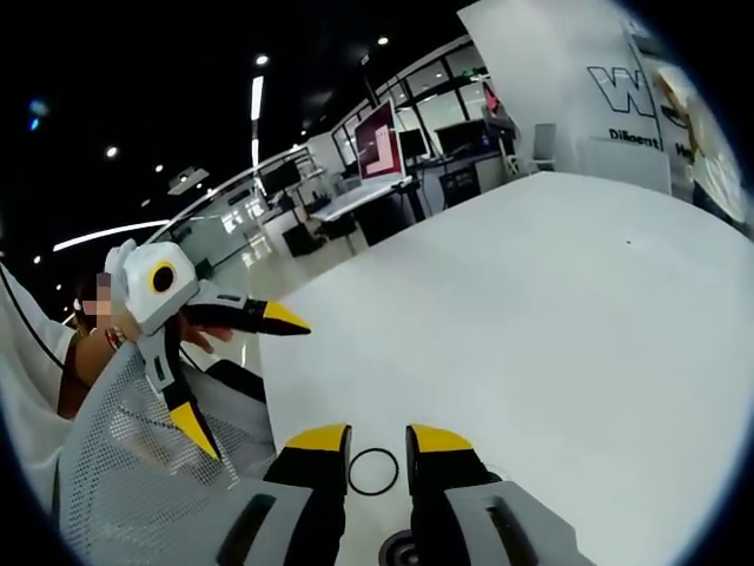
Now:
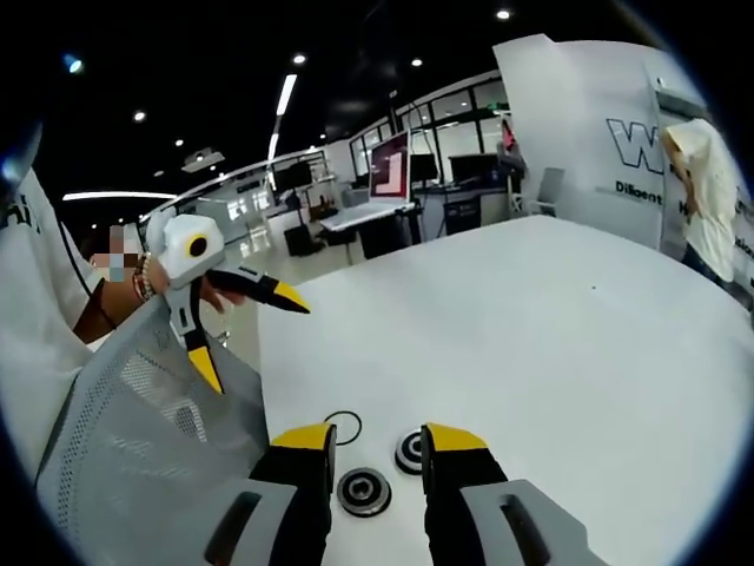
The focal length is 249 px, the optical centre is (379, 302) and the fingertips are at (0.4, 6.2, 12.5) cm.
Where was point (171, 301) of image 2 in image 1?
[144, 351]
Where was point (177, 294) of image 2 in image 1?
[150, 341]
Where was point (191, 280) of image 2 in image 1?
[164, 321]
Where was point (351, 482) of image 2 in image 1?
[397, 548]
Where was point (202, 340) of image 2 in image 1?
[185, 393]
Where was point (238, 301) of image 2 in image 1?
[225, 336]
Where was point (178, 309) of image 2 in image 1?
[153, 360]
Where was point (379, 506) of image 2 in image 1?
out of view
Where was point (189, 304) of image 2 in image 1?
[164, 352]
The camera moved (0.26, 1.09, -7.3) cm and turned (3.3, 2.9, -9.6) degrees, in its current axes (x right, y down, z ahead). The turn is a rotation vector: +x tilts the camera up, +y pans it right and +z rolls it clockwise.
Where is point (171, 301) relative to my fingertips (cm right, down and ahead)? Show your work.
Same point in image 1: (144, 351)
Lens distortion: too large to triangulate
Depth by eye ~ 19.9 cm
Right of the camera ~ -22.3 cm
Down from the camera ~ -0.2 cm
Offset = (right, down, depth) - fingertips = (-22.3, -0.2, 19.9) - (0.4, 6.2, 12.5) = (-22.7, -6.4, 7.4) cm
Would the fingertips close on that exact spot? no
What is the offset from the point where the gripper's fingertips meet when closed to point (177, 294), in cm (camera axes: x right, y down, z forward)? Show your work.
Same point in image 1: (150, 341)
Lens distortion: too large to triangulate
Depth by eye ~ 20.5 cm
Right of the camera ~ -21.9 cm
Down from the camera ~ -0.9 cm
Offset = (right, down, depth) - fingertips = (-21.9, -0.9, 20.5) - (0.4, 6.2, 12.5) = (-22.3, -7.1, 8.0) cm
Would the fingertips close on that exact spot? no
